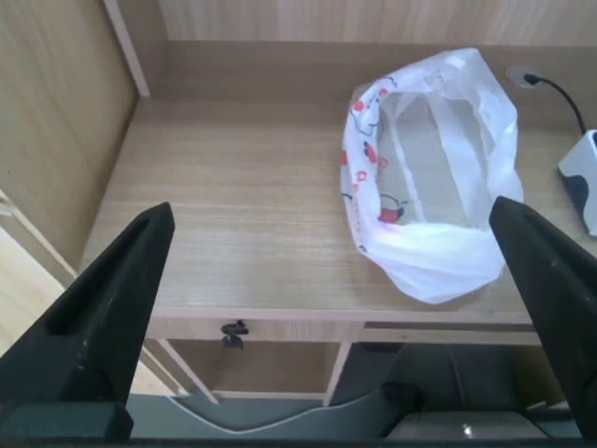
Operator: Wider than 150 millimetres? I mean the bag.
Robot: yes
